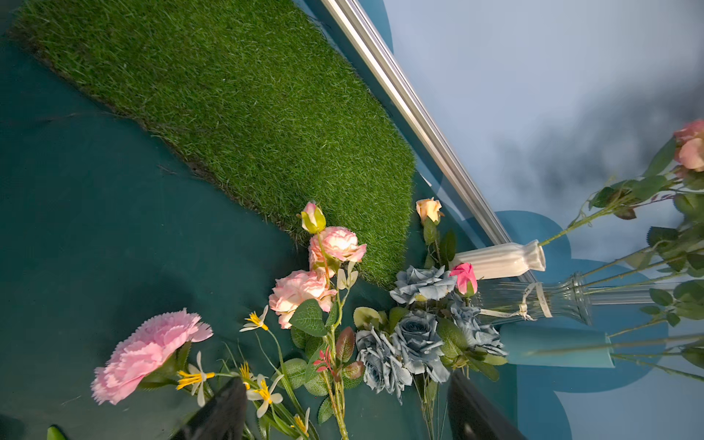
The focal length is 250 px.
Query: Would 'it's to the right of the frilly pale pink carnation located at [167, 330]' be a correct hint for locating the white ribbed vase in this photo?
Result: Yes.
Query: To stretch a string straight from the camera to one object, which needs the shorter string, the frilly pale pink carnation or the pink rosebud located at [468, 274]?
Result: The frilly pale pink carnation.
Query: Split the photo with one vertical cut so the frilly pale pink carnation and the pink rosebud land in different parts: is the pink rosebud in the right or left part?
Result: Right.
Query: If the gripper was sweeping leftward in the camera view to line up with the white ribbed vase and stopped now, which describes its error, stopped short or overshot?
Result: Overshot.
Query: Moving straight from the camera at a steady speed, which of the frilly pale pink carnation or the pink rosebud would be reached later?
Result: The pink rosebud.
Query: Is the pink rosebud lost if only the left half of the frame is kept?
Result: Yes.
